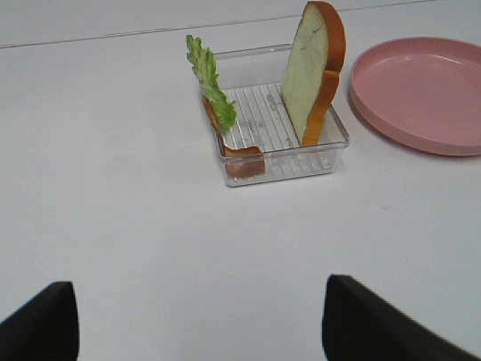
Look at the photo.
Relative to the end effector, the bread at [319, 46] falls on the right.
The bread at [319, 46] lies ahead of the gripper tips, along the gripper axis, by 0.37 m.
